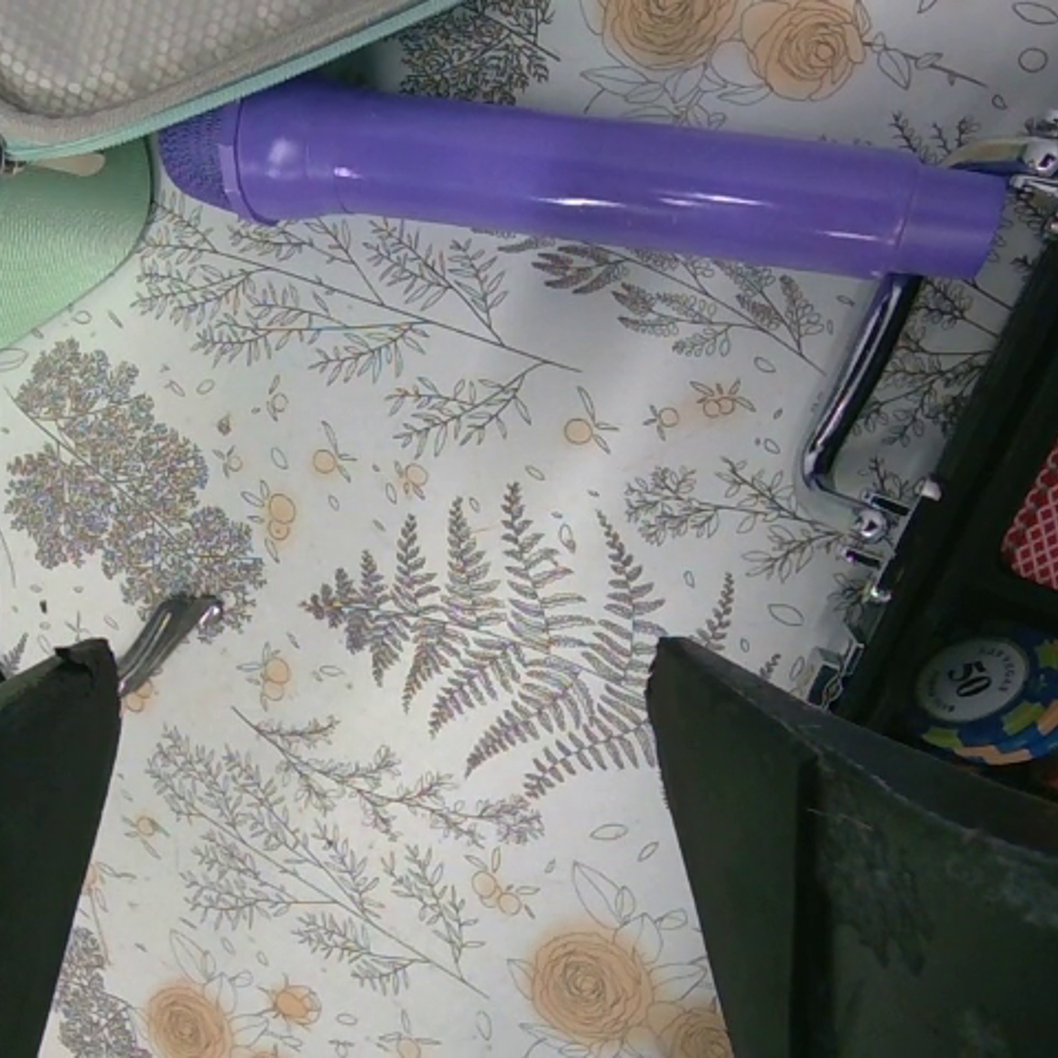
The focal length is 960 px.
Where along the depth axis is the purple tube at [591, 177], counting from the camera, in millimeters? About 253 millimeters
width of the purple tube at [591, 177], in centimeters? About 3.1 centimeters
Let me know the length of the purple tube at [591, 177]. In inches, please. About 9.0 inches
